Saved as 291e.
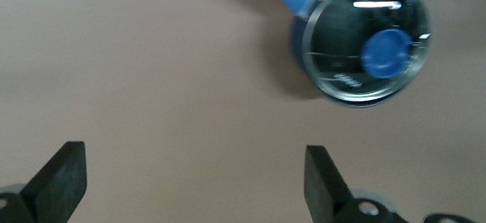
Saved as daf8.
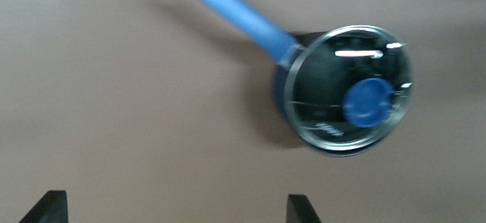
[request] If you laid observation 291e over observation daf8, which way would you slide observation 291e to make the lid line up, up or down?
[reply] Down.
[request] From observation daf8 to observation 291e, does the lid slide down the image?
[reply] No.
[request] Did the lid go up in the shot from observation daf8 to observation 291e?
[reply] Yes.
